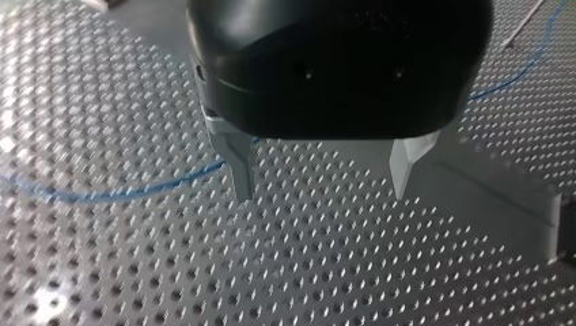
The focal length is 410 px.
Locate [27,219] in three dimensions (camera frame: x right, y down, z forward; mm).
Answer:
(-212, 35, 331)

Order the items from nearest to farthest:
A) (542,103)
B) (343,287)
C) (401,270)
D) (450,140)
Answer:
(343,287), (401,270), (450,140), (542,103)

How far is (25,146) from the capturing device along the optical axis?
366 mm

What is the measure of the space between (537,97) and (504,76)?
54 mm

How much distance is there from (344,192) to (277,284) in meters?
0.12

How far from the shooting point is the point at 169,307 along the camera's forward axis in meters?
0.32

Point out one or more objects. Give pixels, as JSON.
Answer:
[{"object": "blue cable", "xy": [129, 194]}]

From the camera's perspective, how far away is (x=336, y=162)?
44.4 centimetres

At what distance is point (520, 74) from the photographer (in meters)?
0.63

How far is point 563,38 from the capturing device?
725 mm

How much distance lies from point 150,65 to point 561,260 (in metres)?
0.49

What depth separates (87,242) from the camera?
0.33 m

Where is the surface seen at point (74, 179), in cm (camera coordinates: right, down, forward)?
(-19.0, 0.3, 36.0)

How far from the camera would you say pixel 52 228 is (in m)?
0.33

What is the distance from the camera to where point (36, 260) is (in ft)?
1.04

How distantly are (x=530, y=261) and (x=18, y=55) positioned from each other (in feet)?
1.87

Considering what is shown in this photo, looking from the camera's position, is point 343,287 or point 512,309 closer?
point 343,287

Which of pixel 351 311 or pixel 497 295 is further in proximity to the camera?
pixel 497 295
